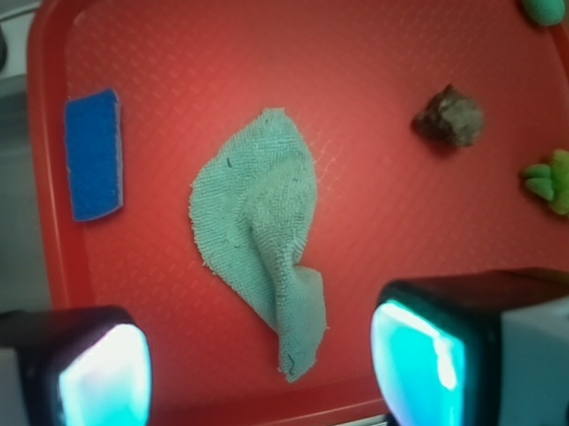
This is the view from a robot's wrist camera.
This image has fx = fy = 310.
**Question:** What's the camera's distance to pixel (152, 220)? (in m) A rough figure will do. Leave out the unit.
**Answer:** 0.18

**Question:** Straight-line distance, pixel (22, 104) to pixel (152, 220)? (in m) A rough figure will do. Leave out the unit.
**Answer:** 0.12

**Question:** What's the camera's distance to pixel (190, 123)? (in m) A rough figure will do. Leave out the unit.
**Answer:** 0.19

